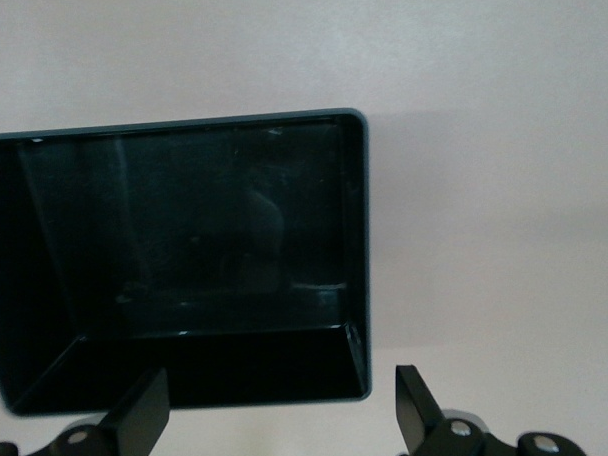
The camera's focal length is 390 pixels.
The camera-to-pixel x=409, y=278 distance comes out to 40.7 centimeters.
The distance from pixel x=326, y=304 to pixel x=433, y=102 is 22.8 centimeters.
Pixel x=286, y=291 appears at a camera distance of 41.3 centimeters.
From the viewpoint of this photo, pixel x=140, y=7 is 33.0 centimeters away.
